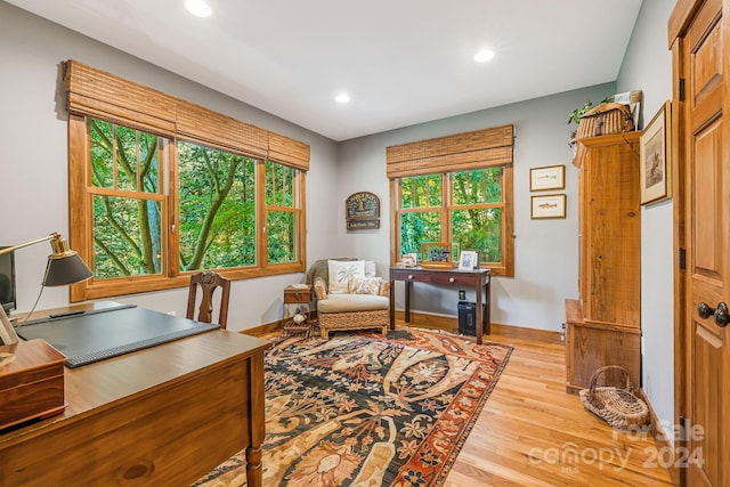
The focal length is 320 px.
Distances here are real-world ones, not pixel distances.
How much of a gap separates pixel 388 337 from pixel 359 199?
2.12 meters

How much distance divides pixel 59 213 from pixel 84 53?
1.26 metres

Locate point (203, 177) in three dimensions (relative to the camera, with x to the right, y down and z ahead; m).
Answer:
(-1.73, -0.71, 3.47)

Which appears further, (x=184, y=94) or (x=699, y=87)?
(x=184, y=94)

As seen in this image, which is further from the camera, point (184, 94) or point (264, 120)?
point (264, 120)

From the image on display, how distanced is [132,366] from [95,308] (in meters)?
1.13

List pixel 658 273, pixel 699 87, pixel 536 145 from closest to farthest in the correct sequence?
pixel 699 87 < pixel 658 273 < pixel 536 145

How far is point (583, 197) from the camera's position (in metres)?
2.53

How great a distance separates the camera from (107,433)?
86cm

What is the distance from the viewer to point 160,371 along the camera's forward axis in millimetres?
1033

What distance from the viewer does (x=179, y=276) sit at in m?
3.13

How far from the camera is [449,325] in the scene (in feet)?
13.6

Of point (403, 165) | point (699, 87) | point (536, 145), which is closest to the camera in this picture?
point (699, 87)

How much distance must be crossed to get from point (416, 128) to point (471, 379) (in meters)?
3.24

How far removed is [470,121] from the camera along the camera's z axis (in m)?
4.02

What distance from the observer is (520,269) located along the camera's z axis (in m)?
3.73

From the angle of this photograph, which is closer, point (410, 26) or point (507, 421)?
point (507, 421)

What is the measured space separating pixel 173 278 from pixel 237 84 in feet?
6.62

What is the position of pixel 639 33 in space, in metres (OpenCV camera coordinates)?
(1.93, -1.47, 2.27)

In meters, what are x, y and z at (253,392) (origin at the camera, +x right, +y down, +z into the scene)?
(-0.43, 0.57, 1.24)

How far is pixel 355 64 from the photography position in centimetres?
290

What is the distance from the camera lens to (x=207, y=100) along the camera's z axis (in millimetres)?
3342

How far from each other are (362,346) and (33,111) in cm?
325
